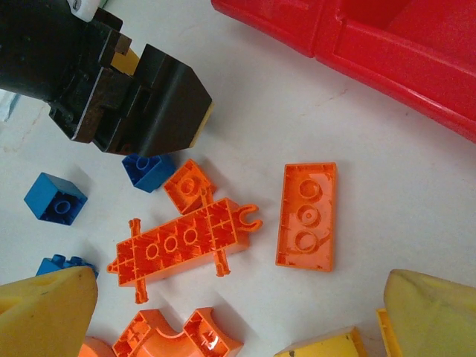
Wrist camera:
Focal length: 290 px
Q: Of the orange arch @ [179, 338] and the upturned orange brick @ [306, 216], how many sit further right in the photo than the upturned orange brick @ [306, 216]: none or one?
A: none
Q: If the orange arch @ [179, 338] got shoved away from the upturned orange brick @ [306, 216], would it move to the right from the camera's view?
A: no
